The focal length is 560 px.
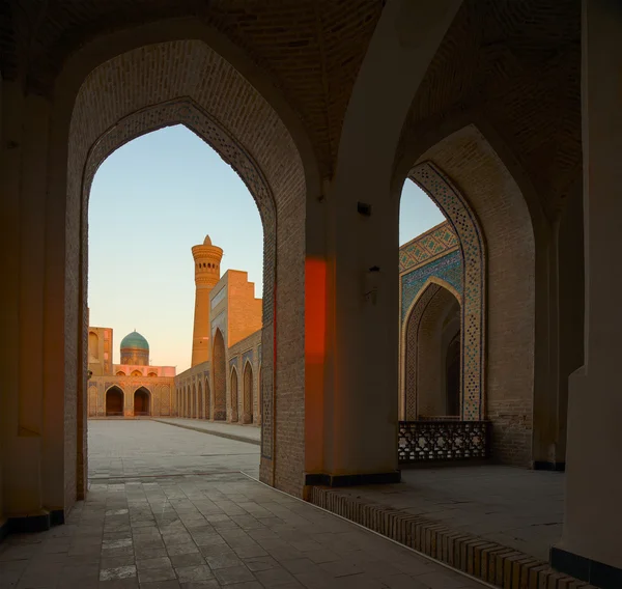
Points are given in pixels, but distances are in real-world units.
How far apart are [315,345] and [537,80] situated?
13.7 feet

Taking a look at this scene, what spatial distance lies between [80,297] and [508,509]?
4326 millimetres

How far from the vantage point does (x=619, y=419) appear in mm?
2680

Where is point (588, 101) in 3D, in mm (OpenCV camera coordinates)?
(1493, -1041, 2996)

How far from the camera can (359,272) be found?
18.8 ft

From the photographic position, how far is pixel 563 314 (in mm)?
7270

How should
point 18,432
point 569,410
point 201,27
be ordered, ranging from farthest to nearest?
1. point 201,27
2. point 18,432
3. point 569,410

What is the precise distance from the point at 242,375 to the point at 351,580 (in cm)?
1978

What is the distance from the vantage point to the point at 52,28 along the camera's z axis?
182 inches

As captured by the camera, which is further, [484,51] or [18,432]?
[484,51]

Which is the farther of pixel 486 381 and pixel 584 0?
pixel 486 381

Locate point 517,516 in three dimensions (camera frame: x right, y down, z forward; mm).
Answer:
(1519, 1633, 4086)

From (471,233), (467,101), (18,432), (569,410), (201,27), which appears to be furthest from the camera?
(471,233)

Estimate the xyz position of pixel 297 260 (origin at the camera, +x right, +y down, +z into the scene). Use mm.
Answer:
(-152, -366, 6051)

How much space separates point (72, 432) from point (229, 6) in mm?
4209

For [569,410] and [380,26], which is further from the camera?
[380,26]

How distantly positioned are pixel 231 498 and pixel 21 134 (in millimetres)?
3813

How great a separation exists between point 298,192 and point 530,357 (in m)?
3.81

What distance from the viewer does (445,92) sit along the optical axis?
6496 millimetres

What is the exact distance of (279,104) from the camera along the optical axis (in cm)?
577

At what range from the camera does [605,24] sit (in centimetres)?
295

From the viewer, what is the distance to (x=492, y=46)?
621cm

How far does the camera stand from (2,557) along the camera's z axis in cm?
350
